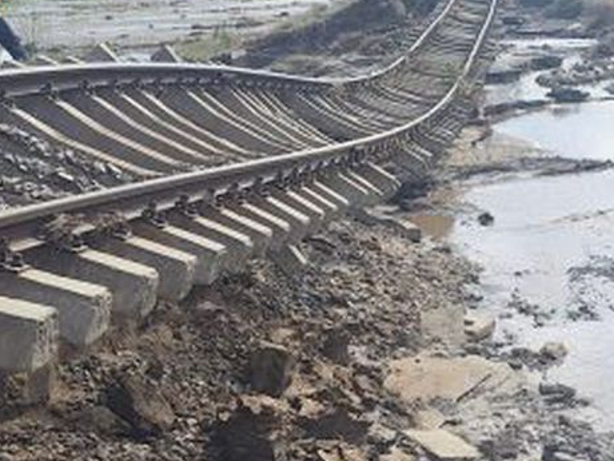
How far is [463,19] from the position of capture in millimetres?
40039

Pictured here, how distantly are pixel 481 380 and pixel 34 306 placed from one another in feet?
15.7

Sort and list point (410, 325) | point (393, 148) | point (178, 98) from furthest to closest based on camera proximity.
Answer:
point (393, 148)
point (178, 98)
point (410, 325)

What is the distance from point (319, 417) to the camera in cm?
728

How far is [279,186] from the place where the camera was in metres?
10.3

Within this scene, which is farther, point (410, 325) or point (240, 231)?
point (410, 325)

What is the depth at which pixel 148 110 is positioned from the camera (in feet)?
39.4

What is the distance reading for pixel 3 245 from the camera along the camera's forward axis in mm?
5758

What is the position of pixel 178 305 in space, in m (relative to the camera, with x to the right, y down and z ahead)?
(-0.72, 0.42, 7.57)

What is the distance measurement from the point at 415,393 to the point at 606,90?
2013 cm

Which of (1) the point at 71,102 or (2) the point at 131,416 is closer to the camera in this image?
(2) the point at 131,416

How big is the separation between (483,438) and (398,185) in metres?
6.70

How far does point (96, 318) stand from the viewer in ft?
17.7

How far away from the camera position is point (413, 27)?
123 feet

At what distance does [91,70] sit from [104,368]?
583 centimetres

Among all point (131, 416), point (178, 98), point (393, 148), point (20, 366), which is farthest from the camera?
point (393, 148)

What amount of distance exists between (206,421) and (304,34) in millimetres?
31478

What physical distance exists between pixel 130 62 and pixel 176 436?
7021 millimetres

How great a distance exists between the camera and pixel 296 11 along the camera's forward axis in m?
55.0

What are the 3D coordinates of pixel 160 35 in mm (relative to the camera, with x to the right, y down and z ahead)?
(-5388, -7208, 50285)

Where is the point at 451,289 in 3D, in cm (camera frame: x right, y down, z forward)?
(129, 52, 1192)

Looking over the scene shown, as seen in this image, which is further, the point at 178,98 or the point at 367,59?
the point at 367,59

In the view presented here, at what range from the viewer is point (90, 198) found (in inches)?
276
